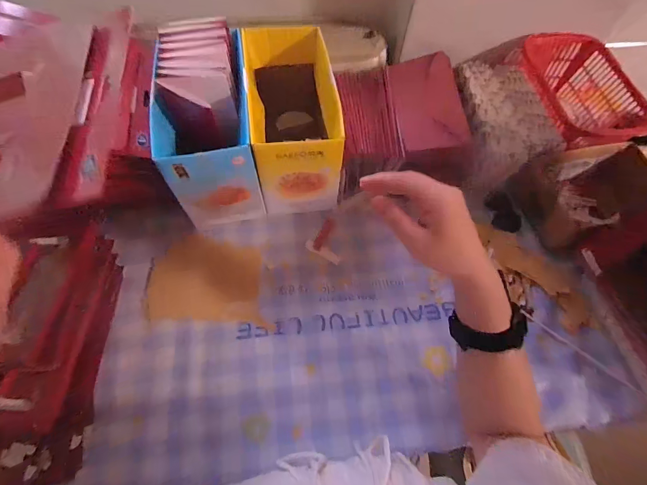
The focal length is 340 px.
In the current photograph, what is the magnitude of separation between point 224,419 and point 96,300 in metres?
0.231

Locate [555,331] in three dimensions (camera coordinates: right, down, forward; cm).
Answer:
(31.9, 12.2, 47.2)

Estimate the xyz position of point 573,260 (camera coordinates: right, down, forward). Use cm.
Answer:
(35.6, 2.5, 48.8)

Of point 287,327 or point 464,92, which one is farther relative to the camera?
point 464,92

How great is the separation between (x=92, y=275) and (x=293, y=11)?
21.76 inches

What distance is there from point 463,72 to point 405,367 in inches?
18.39

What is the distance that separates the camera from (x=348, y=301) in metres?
0.484

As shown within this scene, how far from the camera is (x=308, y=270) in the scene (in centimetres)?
50.5

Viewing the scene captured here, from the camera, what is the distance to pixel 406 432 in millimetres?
409

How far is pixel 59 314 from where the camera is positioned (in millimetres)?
426

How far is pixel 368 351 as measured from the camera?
1.493 feet

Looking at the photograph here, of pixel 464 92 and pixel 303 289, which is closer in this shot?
pixel 303 289

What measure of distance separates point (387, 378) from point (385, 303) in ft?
0.325

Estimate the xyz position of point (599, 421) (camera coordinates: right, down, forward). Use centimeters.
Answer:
(33.6, 21.8, 41.8)

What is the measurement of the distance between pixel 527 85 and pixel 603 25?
18.6 cm

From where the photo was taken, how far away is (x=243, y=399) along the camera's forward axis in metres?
0.425

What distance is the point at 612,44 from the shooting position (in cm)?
89.4

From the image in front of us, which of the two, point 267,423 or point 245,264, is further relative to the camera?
point 245,264

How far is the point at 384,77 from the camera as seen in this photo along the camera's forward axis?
0.541 meters

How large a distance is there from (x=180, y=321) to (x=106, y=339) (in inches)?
3.57

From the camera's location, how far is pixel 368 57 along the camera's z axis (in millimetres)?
580
